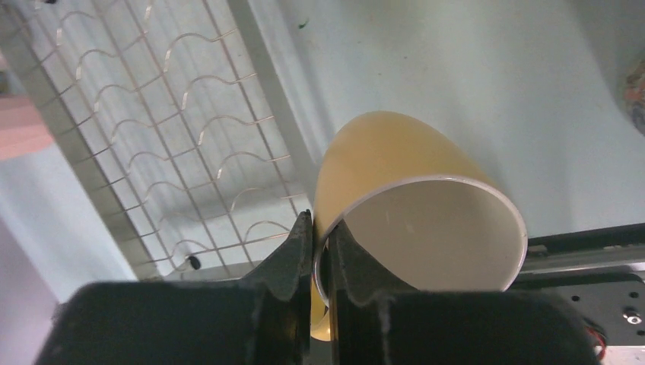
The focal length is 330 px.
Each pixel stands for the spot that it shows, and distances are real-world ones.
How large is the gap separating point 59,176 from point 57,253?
0.192 m

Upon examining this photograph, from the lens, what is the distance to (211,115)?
31.3cm

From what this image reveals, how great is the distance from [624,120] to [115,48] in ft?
1.480

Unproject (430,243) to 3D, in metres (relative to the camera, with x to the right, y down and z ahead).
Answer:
(0.052, 0.030, 0.160)

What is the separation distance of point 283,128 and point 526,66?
20.0cm

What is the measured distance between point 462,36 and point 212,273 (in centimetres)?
36.8

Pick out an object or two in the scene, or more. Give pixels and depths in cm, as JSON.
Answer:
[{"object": "counter", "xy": [456, 76], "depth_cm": 26.8}, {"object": "yellow mug", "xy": [395, 160], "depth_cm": 11.6}]

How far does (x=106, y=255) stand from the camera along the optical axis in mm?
555

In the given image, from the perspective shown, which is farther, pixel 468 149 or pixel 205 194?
pixel 205 194

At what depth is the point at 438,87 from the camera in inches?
10.88

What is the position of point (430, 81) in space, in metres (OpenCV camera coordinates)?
(0.089, -0.086, 0.277)

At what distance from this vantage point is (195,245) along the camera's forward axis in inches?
15.71

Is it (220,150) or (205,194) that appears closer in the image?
(220,150)

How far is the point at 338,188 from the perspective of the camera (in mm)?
122

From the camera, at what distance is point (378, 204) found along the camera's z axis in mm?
172

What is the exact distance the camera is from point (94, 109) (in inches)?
14.48

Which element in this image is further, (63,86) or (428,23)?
(63,86)

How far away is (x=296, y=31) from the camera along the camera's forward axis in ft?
0.989
